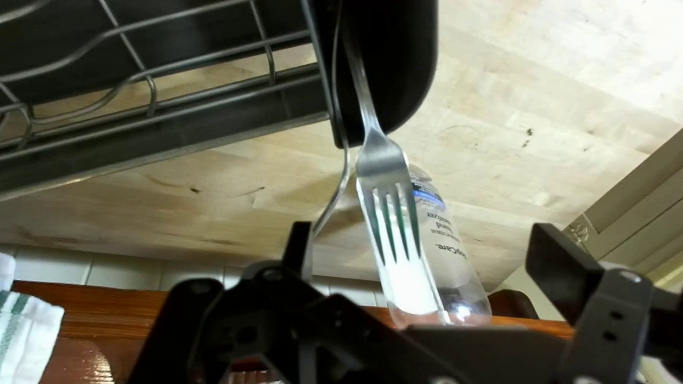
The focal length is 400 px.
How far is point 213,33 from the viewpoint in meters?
0.265

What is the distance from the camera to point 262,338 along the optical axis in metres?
0.115

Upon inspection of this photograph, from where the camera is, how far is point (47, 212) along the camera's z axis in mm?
415

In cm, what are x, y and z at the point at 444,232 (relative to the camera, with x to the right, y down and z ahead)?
(9.6, 3.8, 37.4)

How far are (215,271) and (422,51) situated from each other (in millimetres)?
448

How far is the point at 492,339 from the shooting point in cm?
9.2

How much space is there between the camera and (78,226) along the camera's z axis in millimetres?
438

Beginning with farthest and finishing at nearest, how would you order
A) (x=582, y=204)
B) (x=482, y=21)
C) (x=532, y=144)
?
(x=582, y=204) > (x=532, y=144) > (x=482, y=21)

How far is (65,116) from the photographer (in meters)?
0.250

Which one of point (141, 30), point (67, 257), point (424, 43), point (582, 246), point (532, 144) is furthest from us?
point (582, 246)

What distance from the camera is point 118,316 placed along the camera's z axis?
0.314 meters

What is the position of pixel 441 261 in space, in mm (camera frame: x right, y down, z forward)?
(89, 62, 358)

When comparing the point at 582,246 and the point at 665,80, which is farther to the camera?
the point at 582,246

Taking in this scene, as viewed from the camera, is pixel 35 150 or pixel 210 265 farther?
pixel 210 265

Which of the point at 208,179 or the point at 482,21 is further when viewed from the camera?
the point at 208,179

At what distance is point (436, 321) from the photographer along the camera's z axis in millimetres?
345

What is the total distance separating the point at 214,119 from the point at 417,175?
0.808 feet

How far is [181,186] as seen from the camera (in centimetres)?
41.8

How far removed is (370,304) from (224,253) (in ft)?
0.813

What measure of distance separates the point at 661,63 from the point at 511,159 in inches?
6.50

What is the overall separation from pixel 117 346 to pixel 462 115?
37.2 cm

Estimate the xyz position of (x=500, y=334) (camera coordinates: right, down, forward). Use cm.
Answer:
(3.7, 3.3, 9.3)

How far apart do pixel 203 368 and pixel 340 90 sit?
14.3 centimetres
